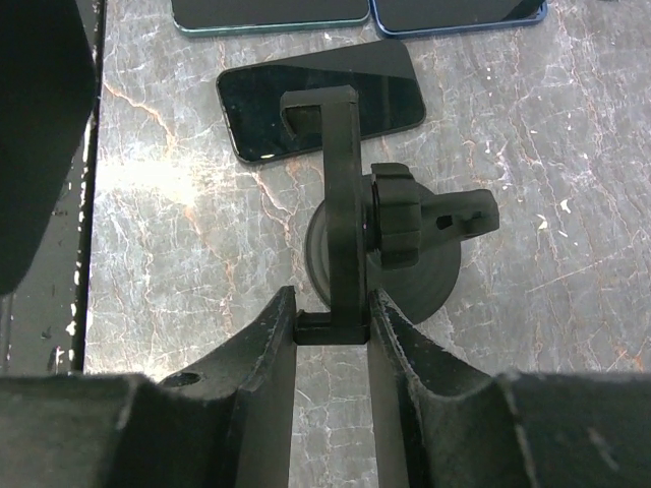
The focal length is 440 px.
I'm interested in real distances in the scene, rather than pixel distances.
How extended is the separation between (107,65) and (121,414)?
1.129 ft

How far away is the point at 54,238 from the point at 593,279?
39.5cm

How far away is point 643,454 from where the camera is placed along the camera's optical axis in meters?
0.03

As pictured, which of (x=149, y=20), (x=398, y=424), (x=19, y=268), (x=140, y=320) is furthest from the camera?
(x=149, y=20)

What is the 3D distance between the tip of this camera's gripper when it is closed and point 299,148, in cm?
18.8

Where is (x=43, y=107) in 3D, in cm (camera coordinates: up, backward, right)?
(3.0, -9.8, -6.2)

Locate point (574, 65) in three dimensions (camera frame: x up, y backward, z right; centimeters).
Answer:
(14.8, -35.7, 20.7)

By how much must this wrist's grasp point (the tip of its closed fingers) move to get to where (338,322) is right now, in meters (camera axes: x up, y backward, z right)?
(-0.007, 0.014, 0.001)

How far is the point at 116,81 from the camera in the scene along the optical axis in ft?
1.03

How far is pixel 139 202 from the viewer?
12.06 inches

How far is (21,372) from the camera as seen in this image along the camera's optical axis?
286mm

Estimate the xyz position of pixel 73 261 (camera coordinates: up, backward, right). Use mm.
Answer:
(-12, -297, -168)

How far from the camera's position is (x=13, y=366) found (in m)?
0.28

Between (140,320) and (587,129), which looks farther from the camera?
(587,129)

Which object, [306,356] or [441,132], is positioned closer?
[306,356]

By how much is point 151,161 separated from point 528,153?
28.5 centimetres

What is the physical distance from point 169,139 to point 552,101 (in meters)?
0.30

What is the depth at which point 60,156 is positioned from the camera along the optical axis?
109 millimetres

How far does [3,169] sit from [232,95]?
0.793 ft

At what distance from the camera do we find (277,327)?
4.14 inches

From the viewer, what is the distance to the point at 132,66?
0.32 meters

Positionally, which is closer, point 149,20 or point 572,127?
point 149,20

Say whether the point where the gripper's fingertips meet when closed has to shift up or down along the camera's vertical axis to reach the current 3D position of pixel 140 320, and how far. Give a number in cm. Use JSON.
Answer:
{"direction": "down", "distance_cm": 3.4}

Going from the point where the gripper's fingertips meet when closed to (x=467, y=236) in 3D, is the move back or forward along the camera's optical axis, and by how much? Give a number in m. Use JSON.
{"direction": "forward", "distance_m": 0.029}

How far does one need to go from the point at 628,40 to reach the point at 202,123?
36.1cm

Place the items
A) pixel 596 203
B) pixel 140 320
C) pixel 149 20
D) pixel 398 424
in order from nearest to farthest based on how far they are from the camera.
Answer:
1. pixel 398 424
2. pixel 140 320
3. pixel 149 20
4. pixel 596 203

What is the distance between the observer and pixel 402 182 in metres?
0.14
